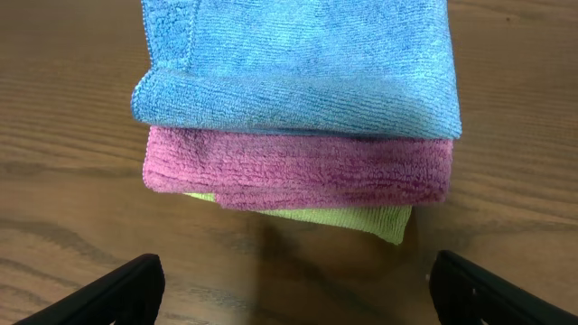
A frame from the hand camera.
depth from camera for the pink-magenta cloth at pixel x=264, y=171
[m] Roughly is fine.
roughly 0.14 m

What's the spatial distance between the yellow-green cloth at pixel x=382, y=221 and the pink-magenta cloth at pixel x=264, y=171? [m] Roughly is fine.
roughly 0.07 m

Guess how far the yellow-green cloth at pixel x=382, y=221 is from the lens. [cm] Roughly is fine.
roughly 16 cm

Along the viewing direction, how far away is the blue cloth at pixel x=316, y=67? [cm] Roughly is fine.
roughly 14 cm

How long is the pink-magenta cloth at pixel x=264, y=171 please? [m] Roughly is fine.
roughly 0.15 m

